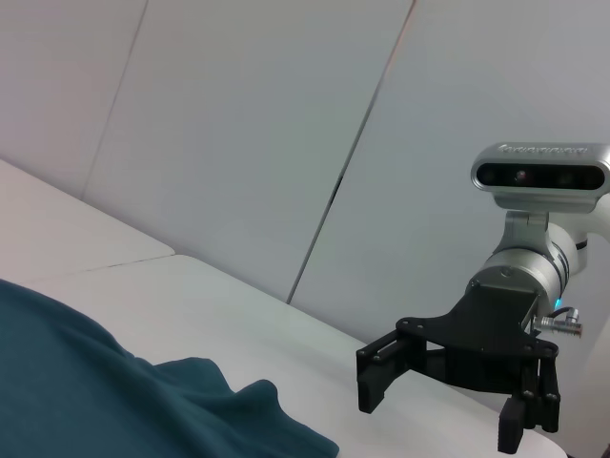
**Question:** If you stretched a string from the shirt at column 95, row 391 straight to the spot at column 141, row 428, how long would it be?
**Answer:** 49 mm

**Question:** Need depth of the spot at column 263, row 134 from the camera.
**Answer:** 858 mm

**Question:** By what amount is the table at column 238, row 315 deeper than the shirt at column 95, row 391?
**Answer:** 301 mm

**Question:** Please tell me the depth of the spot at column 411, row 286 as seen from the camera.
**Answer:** 820 mm

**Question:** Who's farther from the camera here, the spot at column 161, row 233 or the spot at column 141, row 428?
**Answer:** the spot at column 161, row 233

